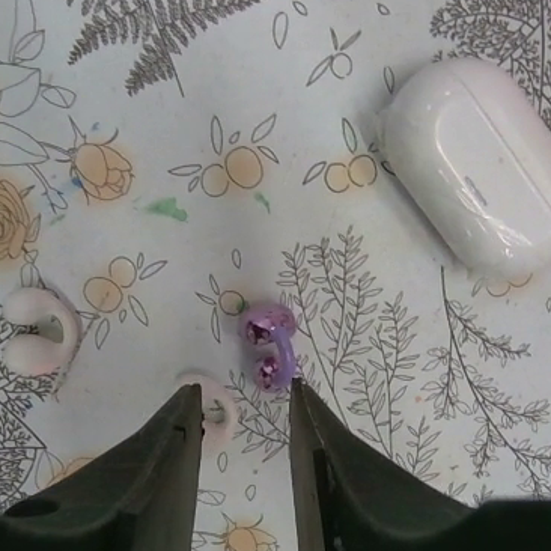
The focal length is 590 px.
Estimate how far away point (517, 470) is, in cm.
20.9
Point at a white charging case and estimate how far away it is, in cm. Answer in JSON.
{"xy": [468, 145], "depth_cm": 15.8}
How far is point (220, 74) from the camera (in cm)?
17.6
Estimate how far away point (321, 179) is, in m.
0.184
